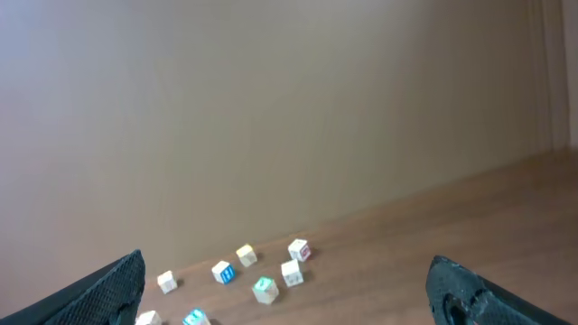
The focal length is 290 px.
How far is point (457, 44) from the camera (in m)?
0.555
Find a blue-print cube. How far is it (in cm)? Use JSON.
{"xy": [223, 271], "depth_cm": 58.0}
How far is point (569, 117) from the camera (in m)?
0.598
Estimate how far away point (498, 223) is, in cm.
48.1
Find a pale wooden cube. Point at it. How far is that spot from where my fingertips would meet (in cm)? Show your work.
Where the fingertips would meet: pixel (285, 269), depth ~ 9.5 cm
Pale wooden cube: pixel (265, 290), depth ~ 47.8 cm
Ahead = object depth - fingertip depth = 47.8 - 9.5 = 38.3 cm
Right of the fingertips ~ -3.3 cm
Down from the fingertips ~ 17.5 cm
Total distance = sqrt(ahead**2 + right**2 + down**2) = sqrt(38.3**2 + (-3.3)**2 + 17.5**2) = 42.2 cm
